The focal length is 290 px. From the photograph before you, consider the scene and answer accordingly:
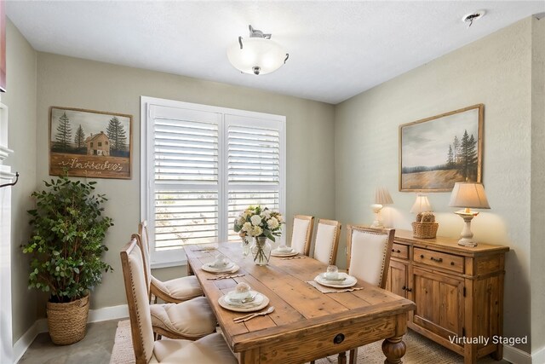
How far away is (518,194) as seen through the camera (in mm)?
2287

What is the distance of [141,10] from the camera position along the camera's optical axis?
2.21 meters

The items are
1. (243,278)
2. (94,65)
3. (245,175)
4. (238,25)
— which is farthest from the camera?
(245,175)

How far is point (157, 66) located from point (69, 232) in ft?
6.25

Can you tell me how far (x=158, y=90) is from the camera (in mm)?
3346

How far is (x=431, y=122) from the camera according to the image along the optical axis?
3.02 metres

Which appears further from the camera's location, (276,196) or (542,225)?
(276,196)

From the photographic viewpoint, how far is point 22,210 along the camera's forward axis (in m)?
2.55

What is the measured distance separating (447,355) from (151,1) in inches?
142

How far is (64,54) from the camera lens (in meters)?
2.91

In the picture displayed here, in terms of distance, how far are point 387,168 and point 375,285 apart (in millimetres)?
1946

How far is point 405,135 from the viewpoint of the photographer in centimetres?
330

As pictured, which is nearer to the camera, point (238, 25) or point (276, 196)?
point (238, 25)

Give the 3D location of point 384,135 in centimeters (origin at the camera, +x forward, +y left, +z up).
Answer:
(361, -139, 58)

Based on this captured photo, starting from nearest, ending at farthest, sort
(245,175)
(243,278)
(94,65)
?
(243,278), (94,65), (245,175)

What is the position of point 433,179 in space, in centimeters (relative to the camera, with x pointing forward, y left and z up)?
(298, -165, 3)

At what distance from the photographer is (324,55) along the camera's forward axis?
2.92 m

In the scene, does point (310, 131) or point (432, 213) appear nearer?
point (432, 213)

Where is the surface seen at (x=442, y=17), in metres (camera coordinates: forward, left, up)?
(2.27, -1.33, 1.29)

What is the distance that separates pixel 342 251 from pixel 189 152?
263 centimetres

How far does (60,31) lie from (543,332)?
4.71m

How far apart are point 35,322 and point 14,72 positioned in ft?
7.45

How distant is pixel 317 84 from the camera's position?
3705mm
